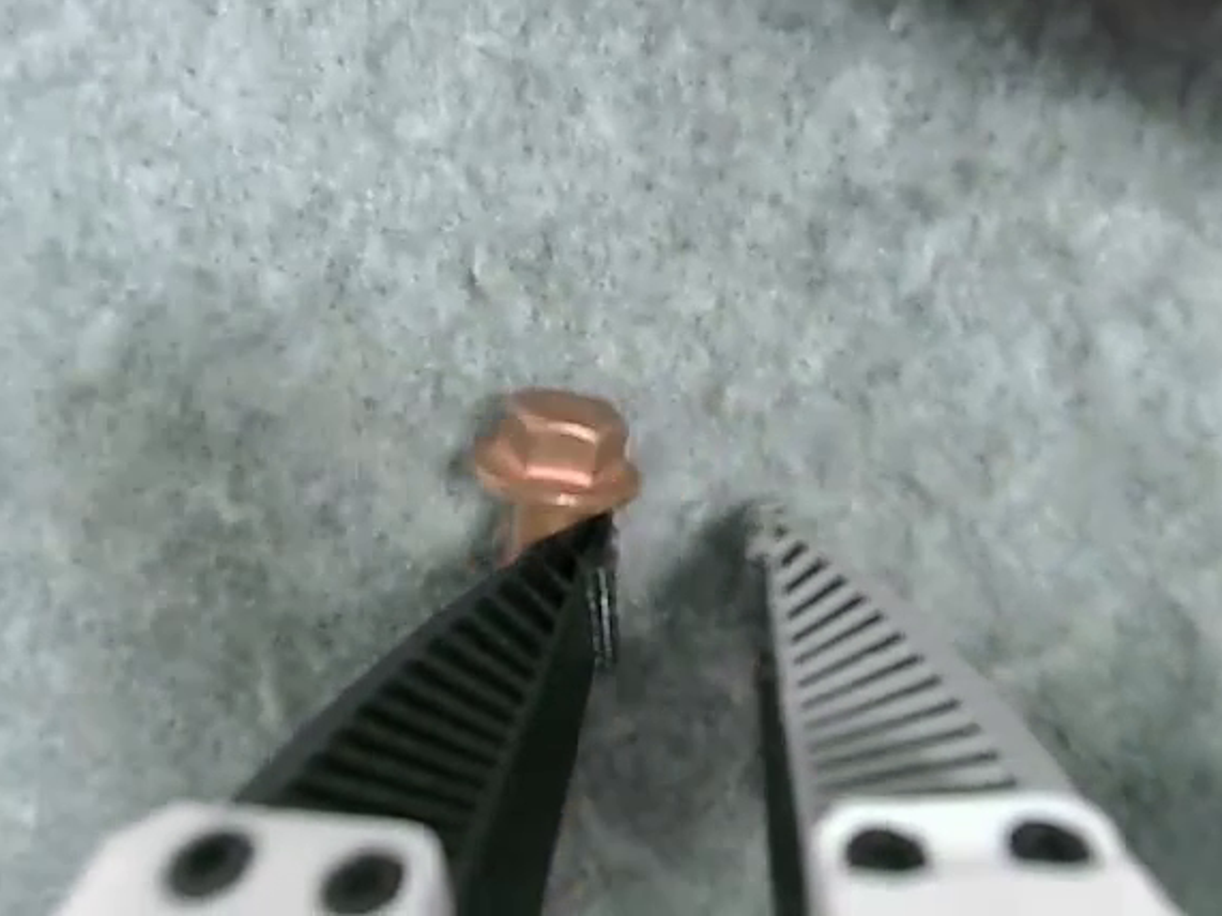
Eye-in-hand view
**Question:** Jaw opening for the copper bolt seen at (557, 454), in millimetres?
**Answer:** 18

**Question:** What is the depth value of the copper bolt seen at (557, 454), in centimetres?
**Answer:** 10.6

